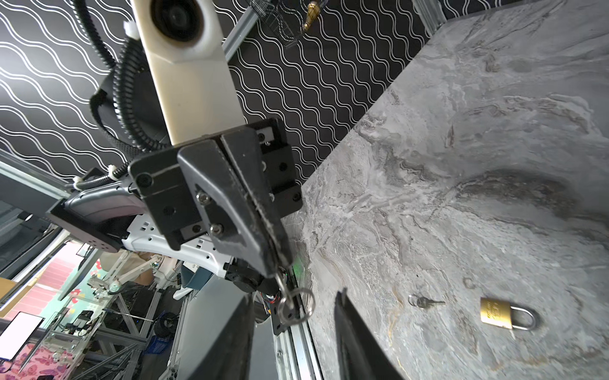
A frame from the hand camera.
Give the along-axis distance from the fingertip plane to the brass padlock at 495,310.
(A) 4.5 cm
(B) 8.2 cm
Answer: (B)
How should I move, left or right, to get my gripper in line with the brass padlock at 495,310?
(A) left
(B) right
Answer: (B)
